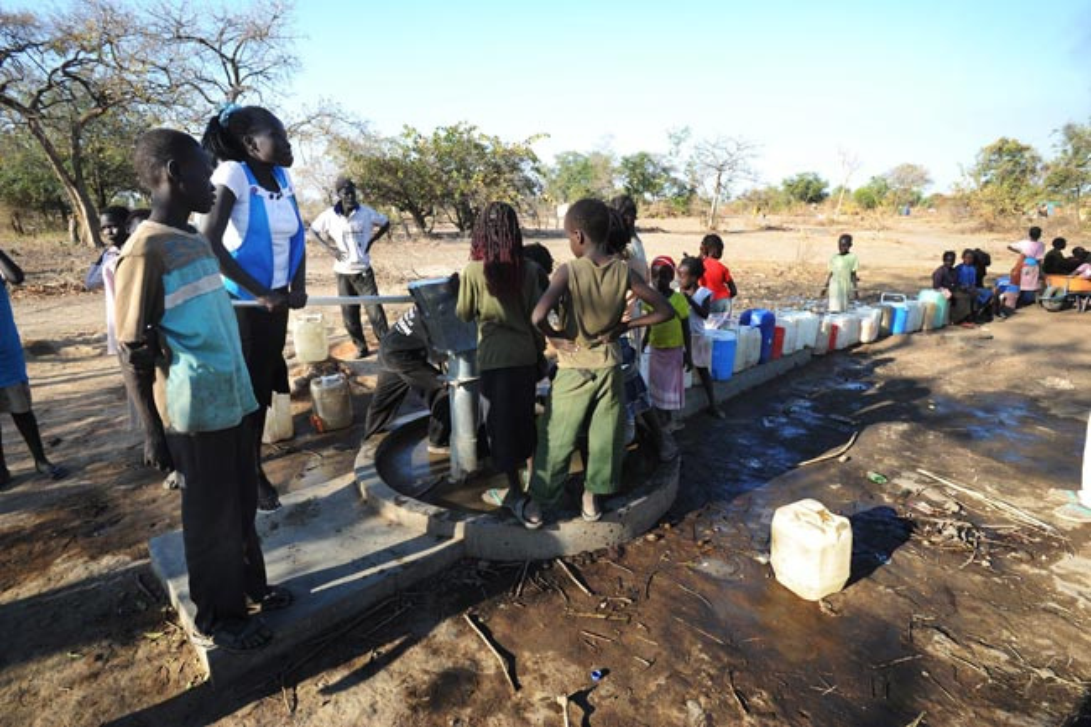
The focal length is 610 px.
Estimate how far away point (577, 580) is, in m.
3.07
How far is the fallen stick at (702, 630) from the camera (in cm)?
270.7
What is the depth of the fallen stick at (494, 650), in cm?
255.5
